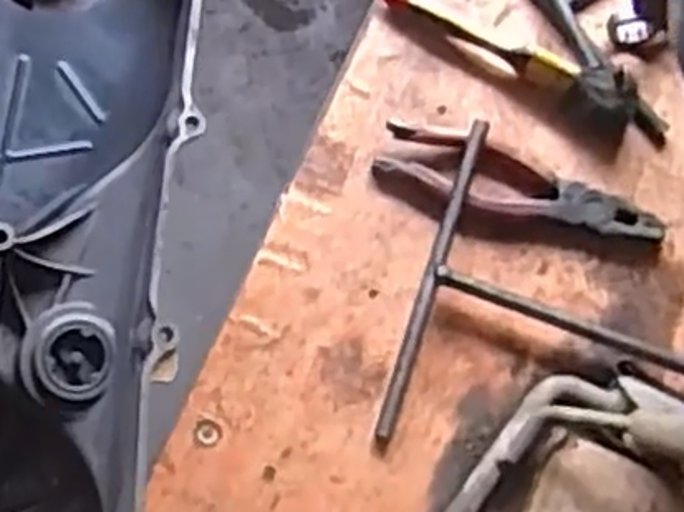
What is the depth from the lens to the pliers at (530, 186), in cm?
61.8
